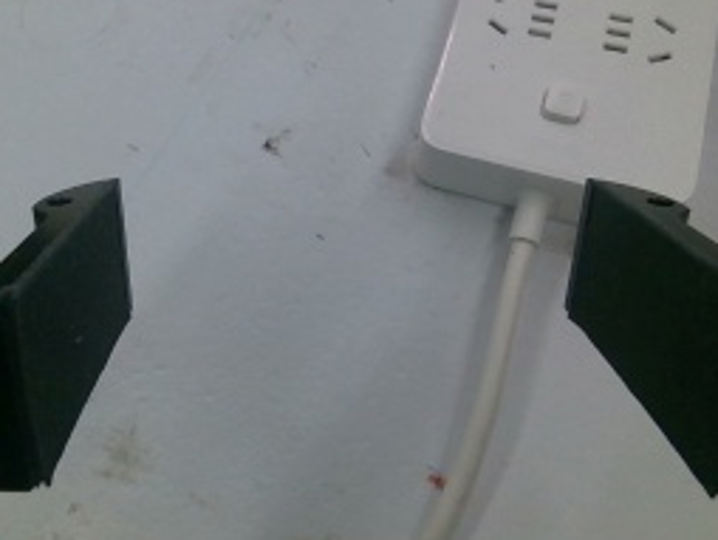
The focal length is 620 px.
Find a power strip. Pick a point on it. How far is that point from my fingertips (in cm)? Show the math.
Where the fingertips would meet: at (346, 250), depth ~ 11.4 cm
Power strip: at (569, 91), depth ~ 20.1 cm
Ahead = object depth - fingertip depth = 20.1 - 11.4 = 8.7 cm
Right of the fingertips ~ 8.1 cm
Down from the fingertips ~ -4.6 cm
Total distance = sqrt(ahead**2 + right**2 + down**2) = sqrt(8.7**2 + 8.1**2 + (-4.6)**2) = 12.7 cm
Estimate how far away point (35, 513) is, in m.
0.201
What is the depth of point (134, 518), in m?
0.197
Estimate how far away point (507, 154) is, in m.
0.198
